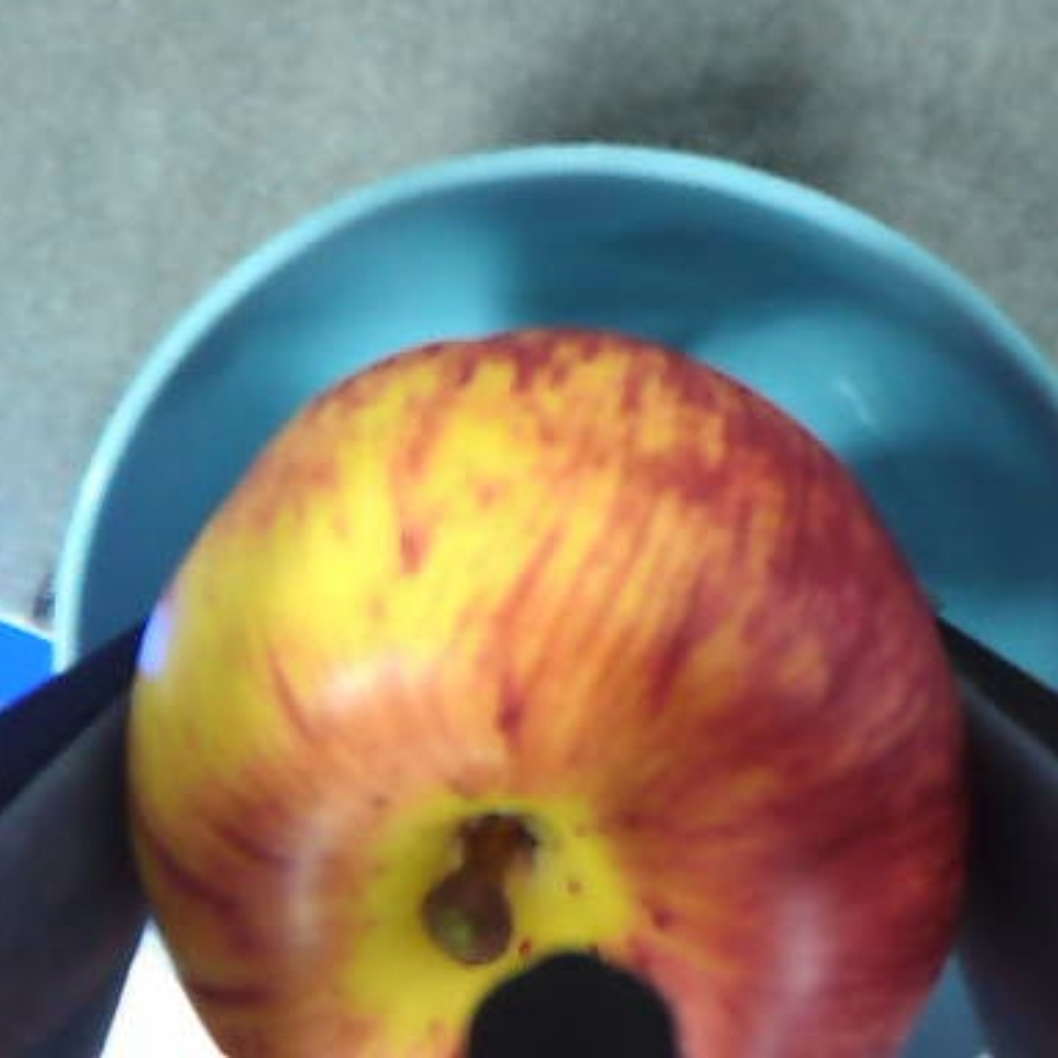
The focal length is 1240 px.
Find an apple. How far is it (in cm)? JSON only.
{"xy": [546, 657], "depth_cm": 8.2}
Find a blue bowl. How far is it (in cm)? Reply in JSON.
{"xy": [706, 257], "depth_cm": 15.4}
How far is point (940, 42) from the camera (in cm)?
17.2
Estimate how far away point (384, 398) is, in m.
0.094
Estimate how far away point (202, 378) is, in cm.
14.3
